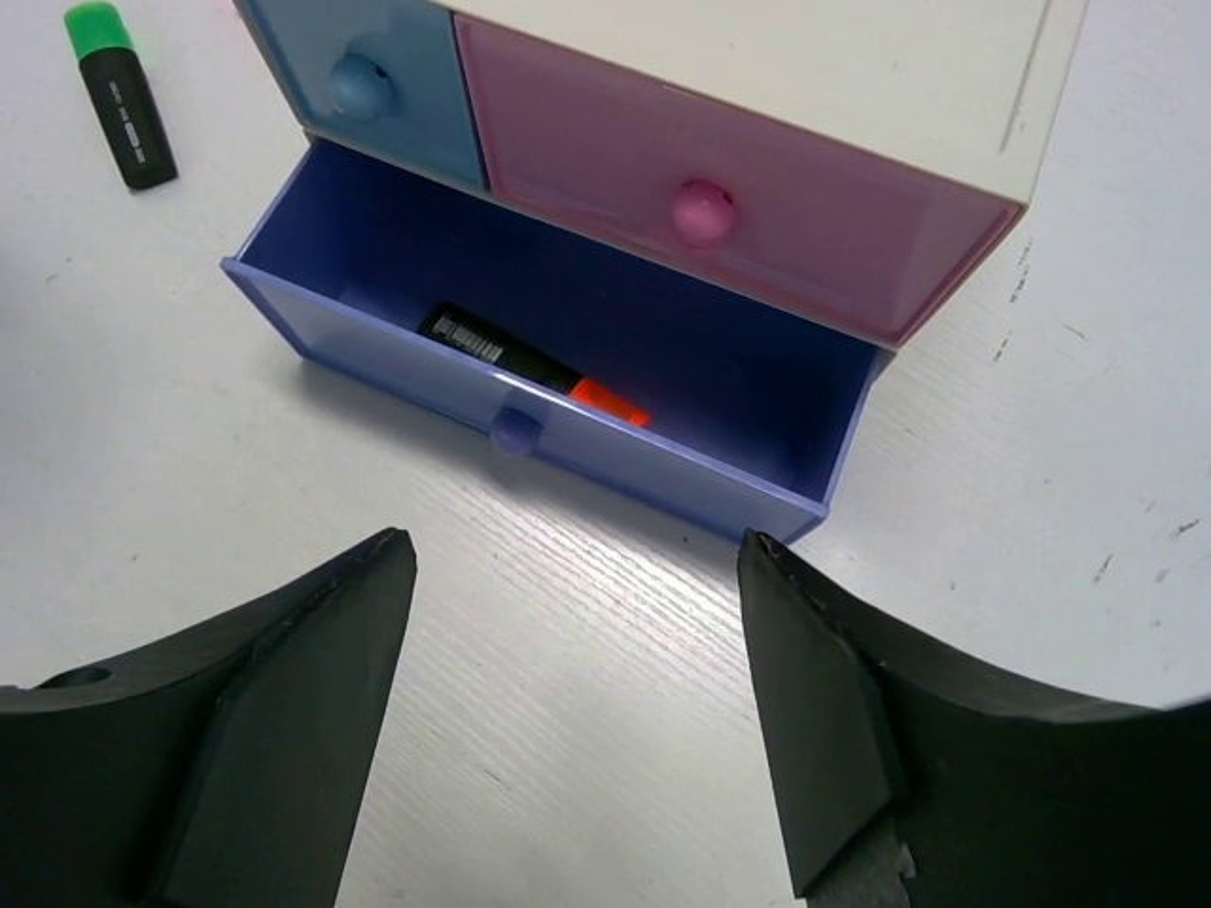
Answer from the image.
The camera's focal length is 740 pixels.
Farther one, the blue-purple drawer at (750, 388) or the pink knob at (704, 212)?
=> the blue-purple drawer
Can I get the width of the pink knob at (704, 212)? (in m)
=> 0.018 m
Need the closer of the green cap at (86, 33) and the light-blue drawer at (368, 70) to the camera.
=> the light-blue drawer
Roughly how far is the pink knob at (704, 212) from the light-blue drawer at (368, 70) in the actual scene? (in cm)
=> 11.2 cm
